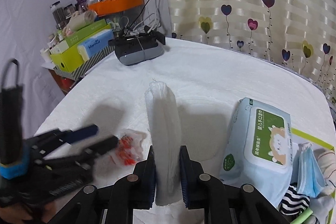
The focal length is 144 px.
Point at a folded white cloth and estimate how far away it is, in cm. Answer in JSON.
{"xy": [164, 125], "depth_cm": 10.4}
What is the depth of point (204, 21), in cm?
46.9
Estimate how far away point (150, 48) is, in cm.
37.1
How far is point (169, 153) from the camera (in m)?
0.10
